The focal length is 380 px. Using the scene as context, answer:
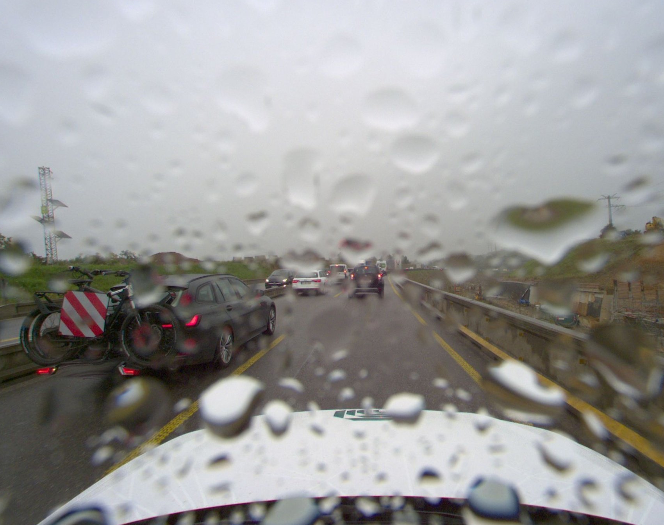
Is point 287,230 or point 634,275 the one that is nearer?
point 287,230

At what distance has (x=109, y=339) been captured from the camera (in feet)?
14.0

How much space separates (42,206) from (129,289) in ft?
147

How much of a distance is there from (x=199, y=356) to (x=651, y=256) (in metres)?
81.0

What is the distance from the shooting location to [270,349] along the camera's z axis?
7177 mm

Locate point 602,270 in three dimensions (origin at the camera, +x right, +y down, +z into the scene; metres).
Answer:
(54.01, 1.47, 71.65)

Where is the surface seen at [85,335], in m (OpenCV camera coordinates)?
(-2.58, 0.76, 4.20)

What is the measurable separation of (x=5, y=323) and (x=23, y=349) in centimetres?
31

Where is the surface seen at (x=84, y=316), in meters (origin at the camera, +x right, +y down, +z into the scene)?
(-2.59, 0.56, 4.20)

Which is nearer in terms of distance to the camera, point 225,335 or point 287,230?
point 225,335

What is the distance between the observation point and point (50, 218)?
4051cm

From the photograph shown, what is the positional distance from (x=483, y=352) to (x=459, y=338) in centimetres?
140

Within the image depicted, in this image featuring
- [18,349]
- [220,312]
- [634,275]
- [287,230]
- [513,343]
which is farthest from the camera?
[634,275]

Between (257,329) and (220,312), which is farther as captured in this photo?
(257,329)

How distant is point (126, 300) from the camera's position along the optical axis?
14.4 feet

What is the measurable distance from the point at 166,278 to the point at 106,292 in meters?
1.18

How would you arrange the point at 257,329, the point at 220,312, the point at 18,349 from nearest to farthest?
the point at 18,349
the point at 220,312
the point at 257,329

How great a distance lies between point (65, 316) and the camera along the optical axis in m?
4.19

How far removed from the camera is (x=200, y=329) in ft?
16.4

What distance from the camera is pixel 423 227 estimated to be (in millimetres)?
62651

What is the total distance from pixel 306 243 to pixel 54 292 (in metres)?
16.4

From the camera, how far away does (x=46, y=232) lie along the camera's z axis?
40270 mm

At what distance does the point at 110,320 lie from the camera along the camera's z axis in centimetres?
432
